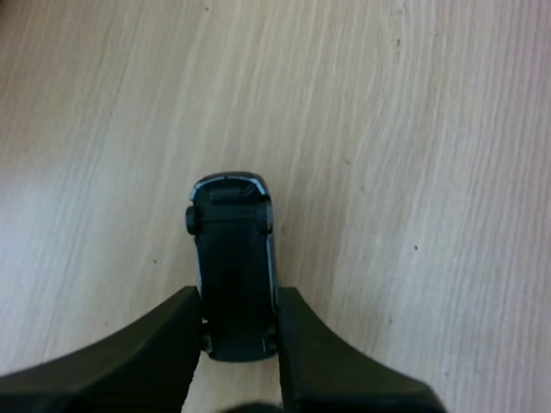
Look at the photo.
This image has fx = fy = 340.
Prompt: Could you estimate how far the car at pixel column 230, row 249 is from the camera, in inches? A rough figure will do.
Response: I'd say 4in.

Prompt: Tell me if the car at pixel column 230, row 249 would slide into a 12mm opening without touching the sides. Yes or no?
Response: no

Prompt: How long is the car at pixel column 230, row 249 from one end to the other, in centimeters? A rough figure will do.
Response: Maybe 6cm.

